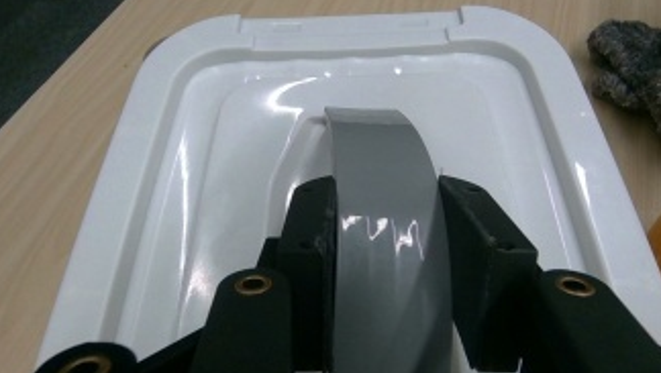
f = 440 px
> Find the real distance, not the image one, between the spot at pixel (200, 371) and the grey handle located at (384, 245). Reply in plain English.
approx 1.7 inches
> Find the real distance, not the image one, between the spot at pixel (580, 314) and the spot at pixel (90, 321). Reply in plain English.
approx 4.8 inches
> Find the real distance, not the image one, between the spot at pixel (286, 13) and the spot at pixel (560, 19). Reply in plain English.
approx 9.2 inches
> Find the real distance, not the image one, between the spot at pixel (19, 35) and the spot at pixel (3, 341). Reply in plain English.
approx 61.5 inches
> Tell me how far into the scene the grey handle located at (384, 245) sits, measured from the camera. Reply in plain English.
Looks like 3.4 inches.
